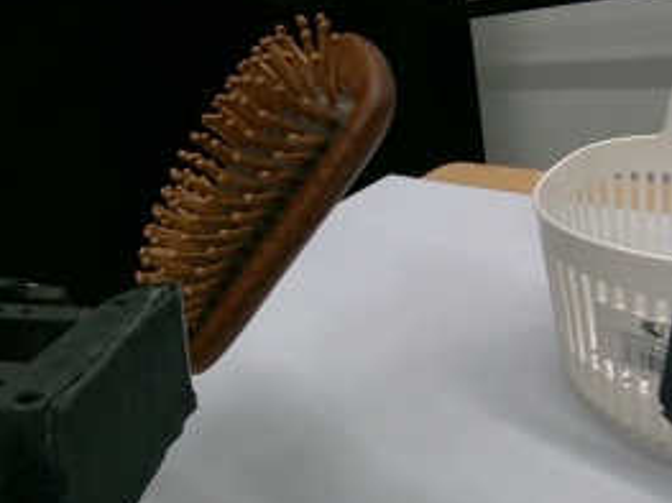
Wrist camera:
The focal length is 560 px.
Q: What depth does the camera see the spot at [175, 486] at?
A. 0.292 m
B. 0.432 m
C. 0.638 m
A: A.
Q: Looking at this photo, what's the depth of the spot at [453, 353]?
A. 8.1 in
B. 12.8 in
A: B.
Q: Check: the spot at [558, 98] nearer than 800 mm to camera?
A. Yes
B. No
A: B.
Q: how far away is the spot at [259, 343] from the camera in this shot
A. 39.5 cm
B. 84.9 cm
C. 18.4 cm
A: A.
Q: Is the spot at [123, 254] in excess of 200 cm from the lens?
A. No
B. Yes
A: A.
